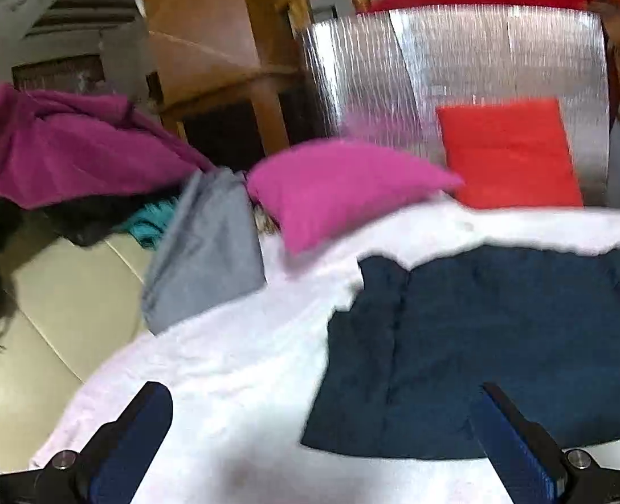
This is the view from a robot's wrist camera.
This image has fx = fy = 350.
Is the gap between the camera and the spot at 117,256 smaller than 1000 mm? True or false?
=> true
How far back from the lens is the spot at 515,271? Roughly is fine. Use a full sentence.
=> The distance between the lens and the spot at 515,271 is 404 mm.
What distance is the spot at 80,479 from the camera at? Roughly is fine. Use a full sentence.
=> From the lens, the spot at 80,479 is about 55 mm away.
Between the spot at 376,408 and the spot at 457,95, which is at greater depth? Use a full sentence.
=> Comparing the spot at 376,408 with the spot at 457,95, the object at greater depth is the spot at 457,95.
